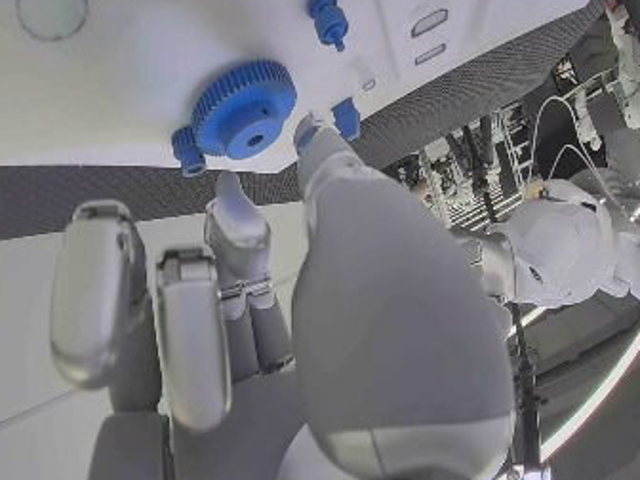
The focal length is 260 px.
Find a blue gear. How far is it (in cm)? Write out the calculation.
Pixel: (240, 113)
Endpoints: (199, 142), (290, 80)
Size in the image = √((290 − 199)² + (142 − 80)²) = 110 px
Actual size ≈ 5.8 cm
Depth = focal length × actual size ÷ size in the image = 260 × 5.8 ÷ 110 = 13.7 cm
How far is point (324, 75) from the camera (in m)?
0.156
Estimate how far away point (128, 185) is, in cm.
18.7
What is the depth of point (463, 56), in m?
0.185
